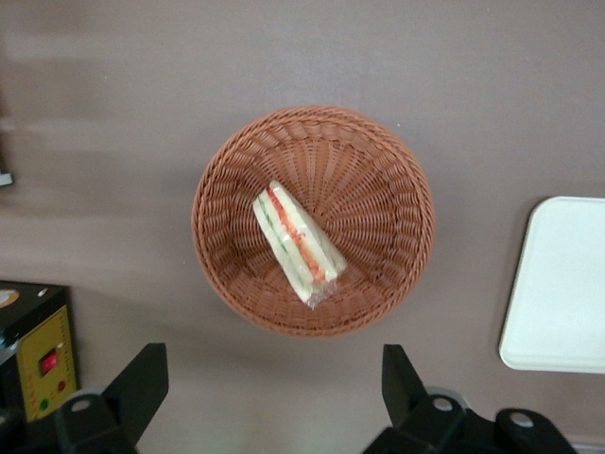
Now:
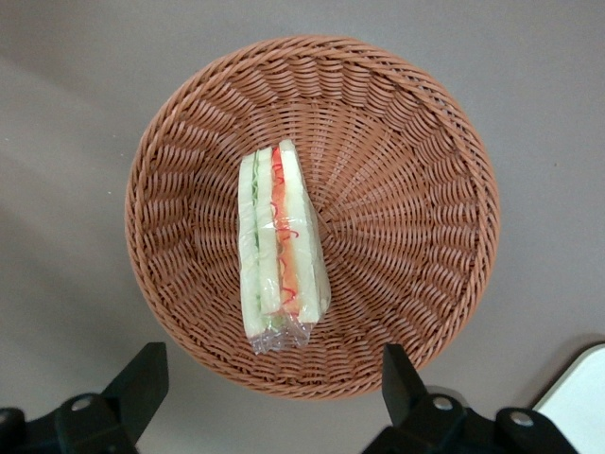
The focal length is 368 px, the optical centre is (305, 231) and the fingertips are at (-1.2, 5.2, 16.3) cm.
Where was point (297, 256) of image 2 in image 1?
[309, 247]
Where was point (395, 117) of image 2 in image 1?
[359, 144]
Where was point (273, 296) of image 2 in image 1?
[307, 274]
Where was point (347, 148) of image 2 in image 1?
[330, 166]
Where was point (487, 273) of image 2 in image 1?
[431, 236]
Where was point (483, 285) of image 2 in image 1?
[430, 243]
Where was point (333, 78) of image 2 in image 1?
[313, 128]
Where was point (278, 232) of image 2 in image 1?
[293, 238]
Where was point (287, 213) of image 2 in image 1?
[293, 225]
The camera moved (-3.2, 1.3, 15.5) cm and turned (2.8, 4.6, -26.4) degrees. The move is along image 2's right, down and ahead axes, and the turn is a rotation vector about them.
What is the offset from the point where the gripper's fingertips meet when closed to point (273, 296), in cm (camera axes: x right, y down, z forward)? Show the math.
In image 1: (307, 274)
Lens distortion: small
With the camera's turn undone = (307, 274) rotated by (-2.8, -4.6, 26.4) degrees = (255, 282)
Disparity in x = 255 − 273 = -18 px
Pixels from centre = 255 − 305 = -50 px
Depth = (focal length × move right − pixels from centre × move ahead) ÷ disparity = (368 × (-3.2) − (-50) × 15.5) ÷ (-18) = (-1177.6 − (-775)) ÷ (-18) = -402.6 ÷ (-18) = 22.4 cm
Right of the camera = (x − centre x) × depth ÷ focal length = (273 − 305) × 22.4 ÷ 368 = -1.9 cm
Down from the camera = (y − centre y) × depth ÷ focal length = (296 − 231) × 22.4 ÷ 368 = 4.0 cm
From the fingertips = (right, down, depth) − fingertips = (-1.9, 4.0, 22.4) − (-1.2, 5.2, 16.3) = (-0.7, -1.2, 6.1) cm
Would the fingertips close on that exact spot? no
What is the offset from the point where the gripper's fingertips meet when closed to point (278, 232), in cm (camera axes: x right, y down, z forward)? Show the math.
In image 1: (293, 238)
Lens distortion: small, but the point shifts too little to triangulate reliably
Estimated depth ≈ 24.8 cm
Right of the camera = (x − centre x) × depth ÷ focal length = (278 − 305) × 24.8 ÷ 368 = -1.8 cm
Down from the camera = (y − centre y) × depth ÷ focal length = (232 − 231) × 24.8 ÷ 368 = 0.1 cm
From the fingertips = (right, down, depth) − fingertips = (-1.8, 0.1, 24.8) − (-1.2, 5.2, 16.3) = (-0.6, -5.1, 8.5) cm
Would the fingertips close on that exact spot? no
